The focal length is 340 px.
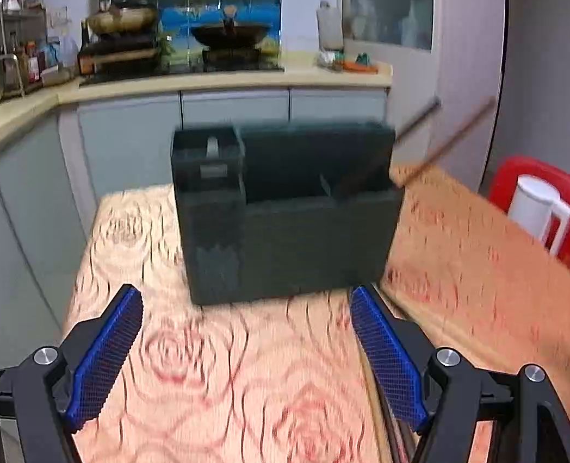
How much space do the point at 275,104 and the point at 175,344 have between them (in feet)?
3.141

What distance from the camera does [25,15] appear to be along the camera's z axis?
84.8 cm

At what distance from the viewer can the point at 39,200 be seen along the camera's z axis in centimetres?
79.1

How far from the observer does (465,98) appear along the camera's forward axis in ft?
3.024

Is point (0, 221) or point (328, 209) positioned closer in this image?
point (328, 209)

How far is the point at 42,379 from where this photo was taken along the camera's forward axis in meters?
0.057

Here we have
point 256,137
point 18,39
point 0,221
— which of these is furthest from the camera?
point 18,39

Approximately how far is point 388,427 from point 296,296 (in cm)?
16.7

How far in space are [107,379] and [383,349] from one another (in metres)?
0.080

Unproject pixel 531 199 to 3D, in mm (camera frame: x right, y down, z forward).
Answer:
(612, -63, 661)

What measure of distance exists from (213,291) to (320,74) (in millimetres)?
980

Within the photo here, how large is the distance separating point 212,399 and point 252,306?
0.110 m

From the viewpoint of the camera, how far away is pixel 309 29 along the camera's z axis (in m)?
1.442

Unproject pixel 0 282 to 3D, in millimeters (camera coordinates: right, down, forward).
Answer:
(-643, 135, 558)

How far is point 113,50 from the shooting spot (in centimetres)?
95.3

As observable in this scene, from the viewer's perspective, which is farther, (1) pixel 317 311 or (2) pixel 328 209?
(1) pixel 317 311

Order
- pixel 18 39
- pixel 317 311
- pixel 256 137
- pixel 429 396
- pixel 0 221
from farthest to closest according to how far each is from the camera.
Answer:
pixel 18 39 > pixel 0 221 > pixel 317 311 > pixel 256 137 > pixel 429 396

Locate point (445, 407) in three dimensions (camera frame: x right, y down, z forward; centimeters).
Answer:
(3.7, 3.9, 6.1)

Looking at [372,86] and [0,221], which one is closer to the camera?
[0,221]

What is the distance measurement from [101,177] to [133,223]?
78.1 centimetres

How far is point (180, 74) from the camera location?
999mm

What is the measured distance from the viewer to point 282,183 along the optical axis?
1.018 ft

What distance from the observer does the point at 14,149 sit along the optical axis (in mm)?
637
